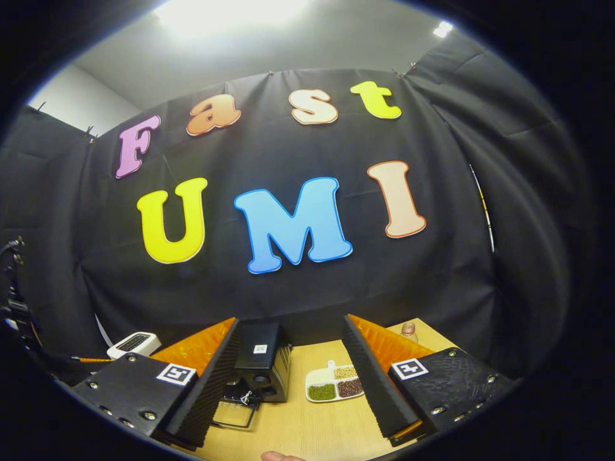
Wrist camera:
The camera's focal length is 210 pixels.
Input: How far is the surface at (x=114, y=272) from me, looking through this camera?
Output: Close to 52.0 cm.
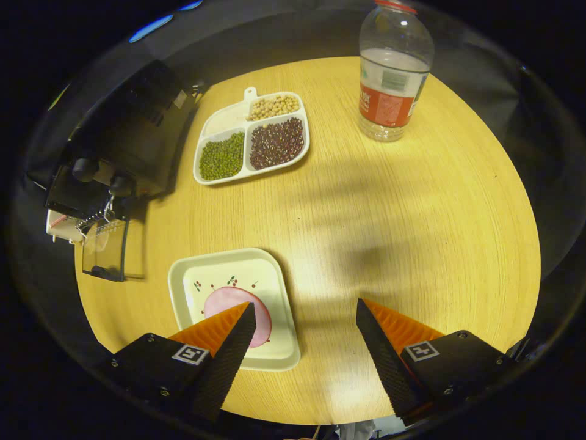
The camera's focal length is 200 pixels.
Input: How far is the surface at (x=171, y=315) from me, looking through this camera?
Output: Close to 19.9 cm.
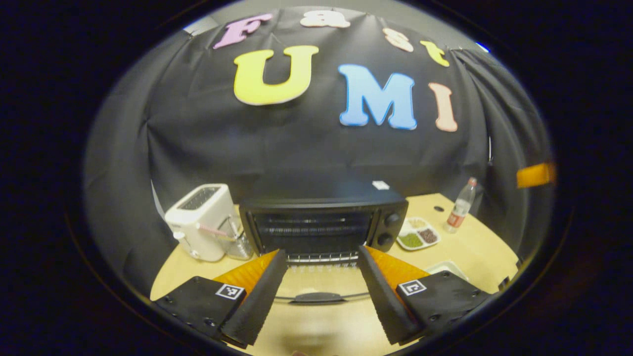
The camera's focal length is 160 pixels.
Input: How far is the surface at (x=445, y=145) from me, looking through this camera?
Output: Close to 57.9 cm.
